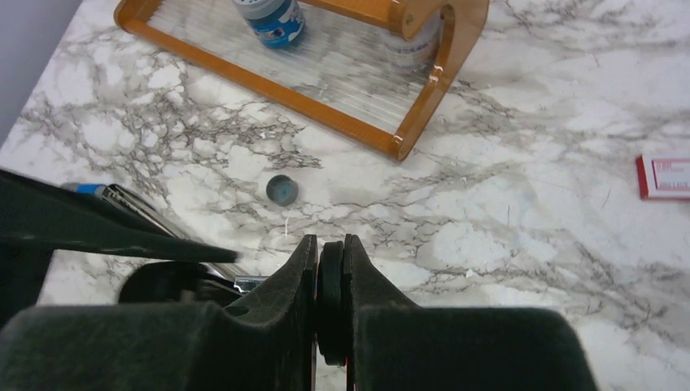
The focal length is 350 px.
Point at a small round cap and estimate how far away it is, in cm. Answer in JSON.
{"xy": [282, 189], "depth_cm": 38.9}
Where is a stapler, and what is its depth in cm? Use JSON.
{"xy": [329, 281], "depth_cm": 11.0}
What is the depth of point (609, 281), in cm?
29.3
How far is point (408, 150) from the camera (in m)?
0.36
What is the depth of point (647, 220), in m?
0.30
